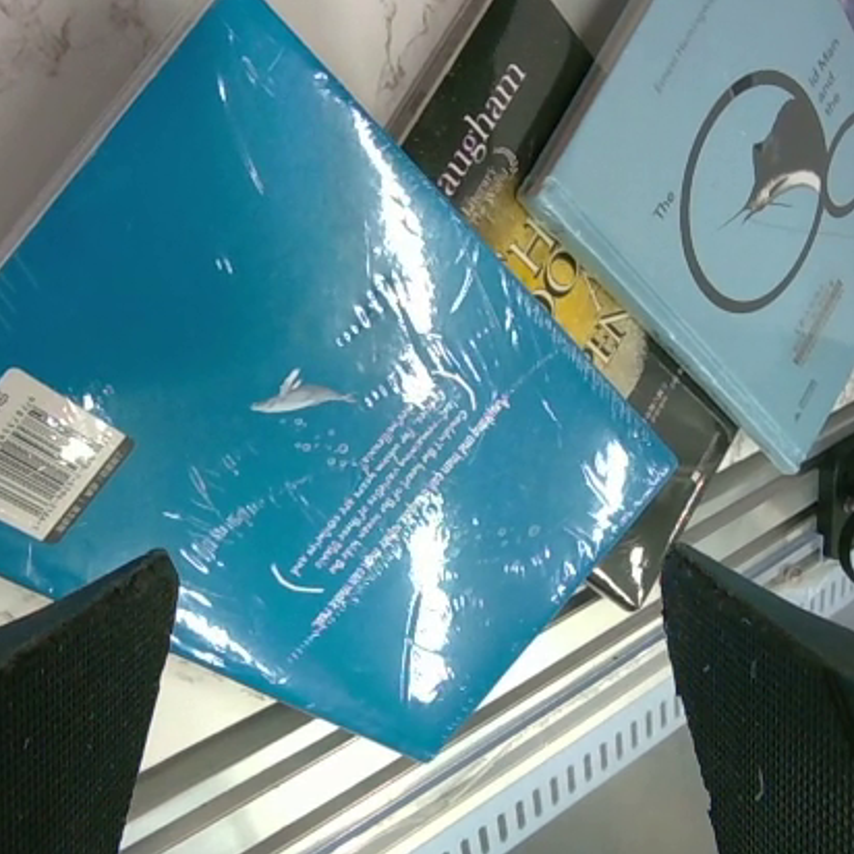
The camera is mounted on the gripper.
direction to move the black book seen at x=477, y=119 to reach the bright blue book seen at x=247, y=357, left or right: left
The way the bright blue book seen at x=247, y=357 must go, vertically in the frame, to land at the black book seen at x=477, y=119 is up.
